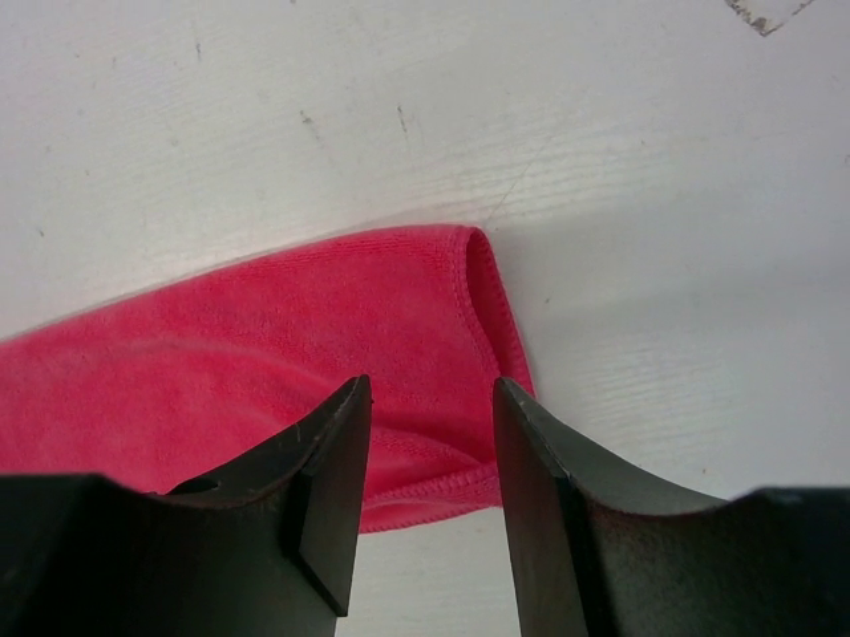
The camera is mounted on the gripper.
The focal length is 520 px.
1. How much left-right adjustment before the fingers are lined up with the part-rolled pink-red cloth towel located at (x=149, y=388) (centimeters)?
14.1 cm to the left
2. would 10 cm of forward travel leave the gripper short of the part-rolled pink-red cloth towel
no
